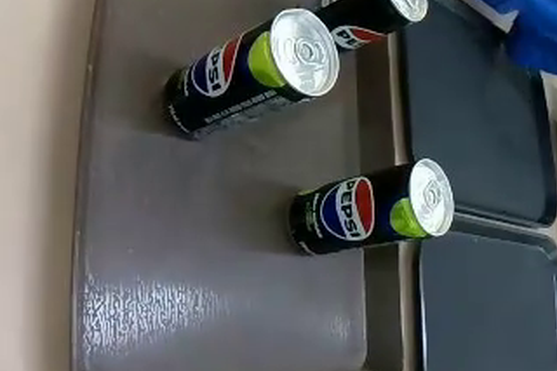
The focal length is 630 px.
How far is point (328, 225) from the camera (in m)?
0.44
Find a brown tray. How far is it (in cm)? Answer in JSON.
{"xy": [195, 293], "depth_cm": 39.9}
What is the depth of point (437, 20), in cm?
68.9
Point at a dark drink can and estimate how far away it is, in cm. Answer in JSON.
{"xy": [281, 63], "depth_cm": 32.4}
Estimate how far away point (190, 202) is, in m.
0.41
